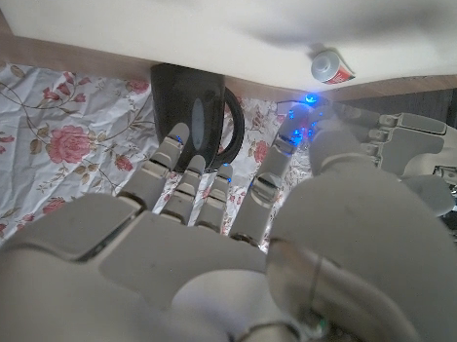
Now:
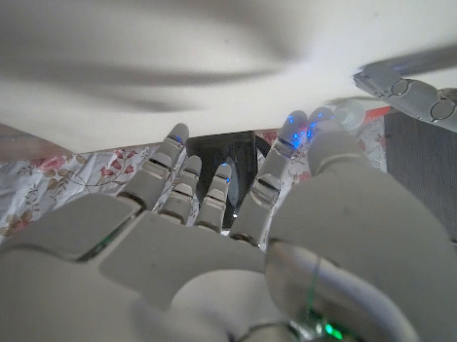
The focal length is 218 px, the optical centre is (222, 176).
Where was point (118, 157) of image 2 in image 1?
[67, 80]
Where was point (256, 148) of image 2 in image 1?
[225, 102]
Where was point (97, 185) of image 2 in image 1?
[38, 108]
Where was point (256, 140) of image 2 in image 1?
[225, 92]
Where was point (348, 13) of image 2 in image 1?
out of view
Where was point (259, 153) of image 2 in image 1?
[227, 109]
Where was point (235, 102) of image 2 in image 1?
[226, 9]
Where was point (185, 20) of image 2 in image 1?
out of view
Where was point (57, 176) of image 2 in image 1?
out of view
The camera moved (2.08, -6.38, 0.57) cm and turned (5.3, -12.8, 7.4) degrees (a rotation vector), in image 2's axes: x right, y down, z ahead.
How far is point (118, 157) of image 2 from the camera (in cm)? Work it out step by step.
Same point in image 1: (67, 80)
Lens distortion: small, but non-square pixels can throw off triangulation
Depth ~ 56.0 cm
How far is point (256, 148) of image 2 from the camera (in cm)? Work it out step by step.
Same point in image 1: (225, 102)
Lens distortion: small, but non-square pixels can throw off triangulation
Depth ~ 50.2 cm
